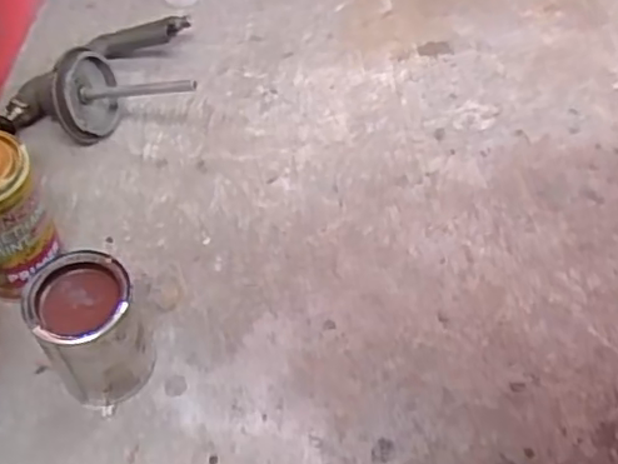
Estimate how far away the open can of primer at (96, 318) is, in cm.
52.4
